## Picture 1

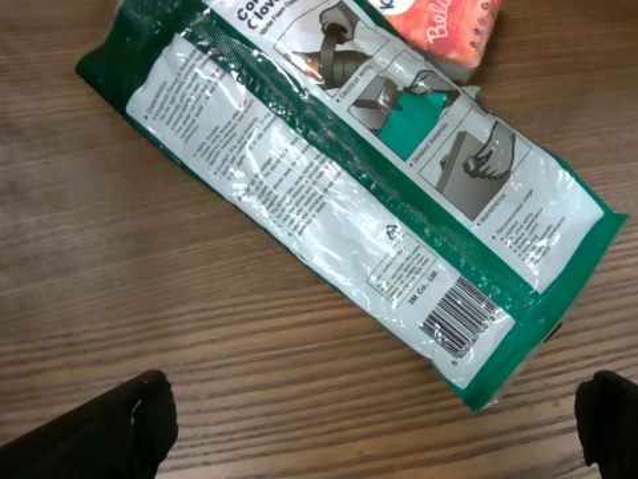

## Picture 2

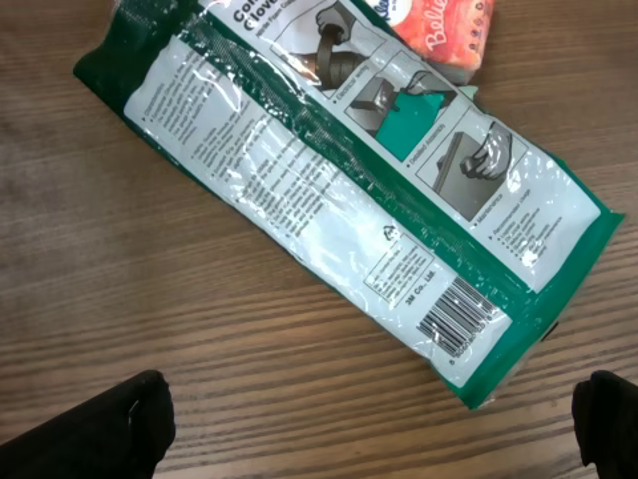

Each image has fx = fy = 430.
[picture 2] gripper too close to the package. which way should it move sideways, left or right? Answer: Left
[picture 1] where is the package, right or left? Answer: Right
